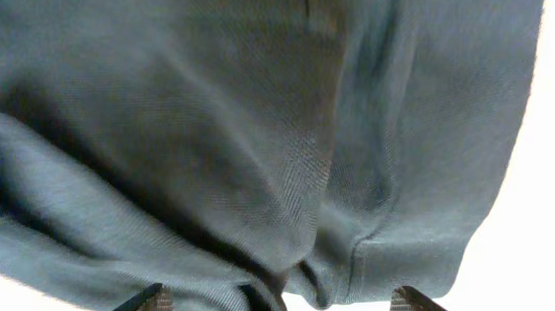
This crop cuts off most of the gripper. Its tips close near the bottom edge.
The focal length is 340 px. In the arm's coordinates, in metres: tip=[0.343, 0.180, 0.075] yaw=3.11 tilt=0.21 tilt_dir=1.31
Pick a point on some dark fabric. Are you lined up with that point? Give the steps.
Dark fabric: at (342, 164)
Spot straight below the gripper: (289, 156)
Error right in the picture: about 0.023 m
Error up in the picture: about 0.006 m, after correcting for the viewing angle (in raw pixels, the point is below the landing spot)
Picture right, in the arm's axes = (cos(yaw), sin(yaw)) = (cos(3.11), sin(3.11)) = (-1.000, 0.032)
Picture up, in the arm's axes = (-sin(yaw), cos(yaw)) = (-0.032, -1.000)
Move = error right * picture right + error up * picture up = 0.023 * (-1.000, 0.032) + 0.006 * (-0.032, -1.000) = (-0.023, -0.005) m
Goal = tip + move = (0.343, 0.180) + (-0.023, -0.005) = (0.320, 0.175) m
Distance to move = sqrt((-0.023)^2 + (-0.005)^2) = 0.024 m
Lined up (within 0.02 m)? 0.024 >= 0.02, so no
